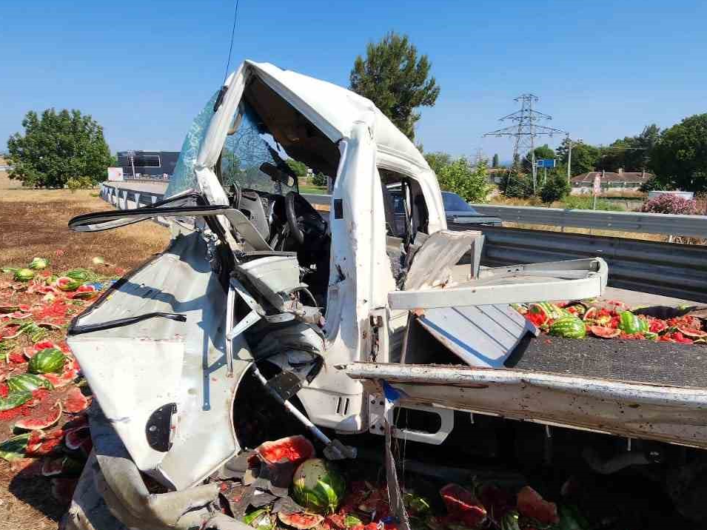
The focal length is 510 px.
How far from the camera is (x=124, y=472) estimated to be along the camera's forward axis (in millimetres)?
2464

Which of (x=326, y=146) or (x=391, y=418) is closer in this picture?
(x=391, y=418)

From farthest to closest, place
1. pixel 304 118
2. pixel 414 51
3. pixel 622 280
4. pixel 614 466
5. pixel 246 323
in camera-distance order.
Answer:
pixel 414 51 > pixel 622 280 > pixel 304 118 > pixel 246 323 > pixel 614 466

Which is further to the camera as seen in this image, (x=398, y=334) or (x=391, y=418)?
(x=398, y=334)

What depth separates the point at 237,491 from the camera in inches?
110

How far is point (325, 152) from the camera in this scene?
14.4 ft

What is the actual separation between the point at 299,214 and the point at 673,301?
6.48 meters

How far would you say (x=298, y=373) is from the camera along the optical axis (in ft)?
9.58

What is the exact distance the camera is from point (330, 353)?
2888mm

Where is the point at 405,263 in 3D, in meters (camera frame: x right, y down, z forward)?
(0.41, -0.01, 3.80)

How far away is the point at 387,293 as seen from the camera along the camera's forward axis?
2.97 meters

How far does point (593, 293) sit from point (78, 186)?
1783 inches

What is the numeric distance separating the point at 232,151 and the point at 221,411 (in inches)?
71.2

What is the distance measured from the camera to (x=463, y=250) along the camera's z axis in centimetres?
393

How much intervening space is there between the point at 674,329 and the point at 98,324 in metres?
5.34

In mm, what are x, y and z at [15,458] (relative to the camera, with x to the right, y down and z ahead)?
(-2439, 1420, 3915)

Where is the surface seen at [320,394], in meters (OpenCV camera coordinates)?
(-0.18, 0.74, 2.90)

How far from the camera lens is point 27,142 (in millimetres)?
43092

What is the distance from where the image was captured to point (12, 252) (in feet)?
39.6

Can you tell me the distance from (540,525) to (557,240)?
6.68 meters

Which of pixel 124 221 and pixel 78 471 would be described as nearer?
pixel 124 221

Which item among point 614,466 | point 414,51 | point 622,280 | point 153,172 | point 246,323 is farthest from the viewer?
point 153,172

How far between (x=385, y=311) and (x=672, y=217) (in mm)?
11845
